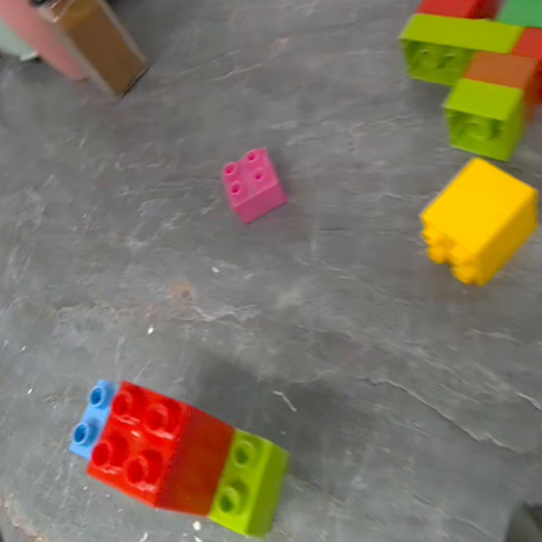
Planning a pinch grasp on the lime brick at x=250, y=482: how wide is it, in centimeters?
2.5cm

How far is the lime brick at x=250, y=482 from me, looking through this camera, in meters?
0.199m

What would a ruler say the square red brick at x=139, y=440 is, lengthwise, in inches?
1.8in

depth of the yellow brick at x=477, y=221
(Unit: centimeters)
23.8cm

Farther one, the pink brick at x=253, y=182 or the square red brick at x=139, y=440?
the pink brick

